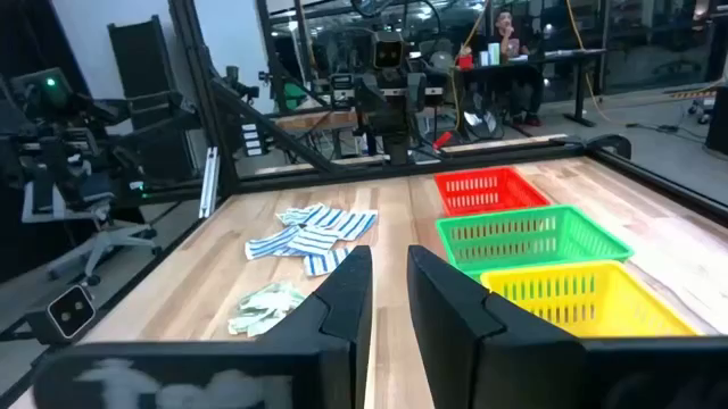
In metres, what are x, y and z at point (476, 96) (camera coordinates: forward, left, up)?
(3.964, -1.218, 1.128)

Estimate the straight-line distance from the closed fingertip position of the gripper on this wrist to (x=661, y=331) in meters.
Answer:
0.25

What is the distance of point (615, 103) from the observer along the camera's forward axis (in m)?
4.61

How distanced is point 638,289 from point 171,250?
22.91 inches

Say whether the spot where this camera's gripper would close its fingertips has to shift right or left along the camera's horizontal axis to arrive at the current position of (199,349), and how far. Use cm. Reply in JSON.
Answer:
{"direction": "left", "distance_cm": 2.6}

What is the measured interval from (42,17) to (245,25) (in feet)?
4.73

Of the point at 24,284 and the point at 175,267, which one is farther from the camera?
the point at 24,284

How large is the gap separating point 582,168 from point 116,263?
273.2 centimetres

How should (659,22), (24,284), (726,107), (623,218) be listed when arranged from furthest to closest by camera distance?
1. (659,22)
2. (726,107)
3. (24,284)
4. (623,218)

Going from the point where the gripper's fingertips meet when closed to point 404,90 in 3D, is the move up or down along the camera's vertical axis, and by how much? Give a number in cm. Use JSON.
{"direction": "up", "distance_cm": 19.1}

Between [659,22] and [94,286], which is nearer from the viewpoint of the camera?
[94,286]

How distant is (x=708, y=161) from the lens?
2.73 m

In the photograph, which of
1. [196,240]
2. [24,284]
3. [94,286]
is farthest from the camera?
[24,284]

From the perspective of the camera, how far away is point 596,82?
4.57 metres

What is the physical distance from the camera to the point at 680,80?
4552 millimetres

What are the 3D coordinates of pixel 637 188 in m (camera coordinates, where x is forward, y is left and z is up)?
(0.554, -0.417, 0.019)

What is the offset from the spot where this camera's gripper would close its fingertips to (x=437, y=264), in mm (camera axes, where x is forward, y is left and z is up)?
(-19, -8, 3)

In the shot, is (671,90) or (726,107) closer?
(726,107)

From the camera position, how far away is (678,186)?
1.651ft

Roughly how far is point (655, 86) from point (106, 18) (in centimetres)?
596.4

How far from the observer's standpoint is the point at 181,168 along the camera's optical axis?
11.425ft

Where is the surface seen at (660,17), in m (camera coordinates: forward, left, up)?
(4.324, -3.522, 2.168)

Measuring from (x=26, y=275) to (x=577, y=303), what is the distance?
329.4cm

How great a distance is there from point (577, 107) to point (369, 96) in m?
4.44

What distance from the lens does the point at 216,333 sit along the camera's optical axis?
1.220 ft

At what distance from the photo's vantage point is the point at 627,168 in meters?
0.60

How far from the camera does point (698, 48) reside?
4408 millimetres
